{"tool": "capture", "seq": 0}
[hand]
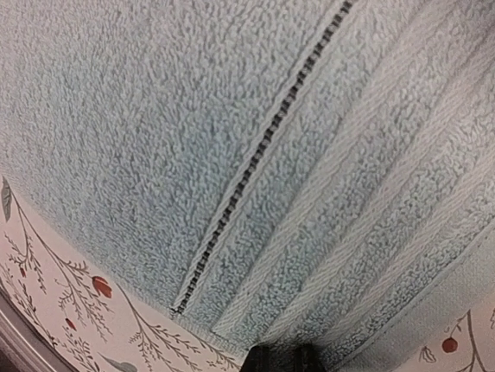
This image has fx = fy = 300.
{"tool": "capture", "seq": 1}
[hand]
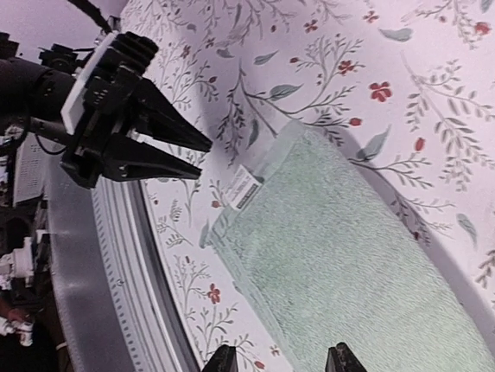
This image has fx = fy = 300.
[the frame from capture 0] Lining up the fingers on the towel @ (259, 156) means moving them 0.01 metres to the left and 0.07 metres up.
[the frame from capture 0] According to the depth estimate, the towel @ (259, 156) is 0.07 metres from the camera.
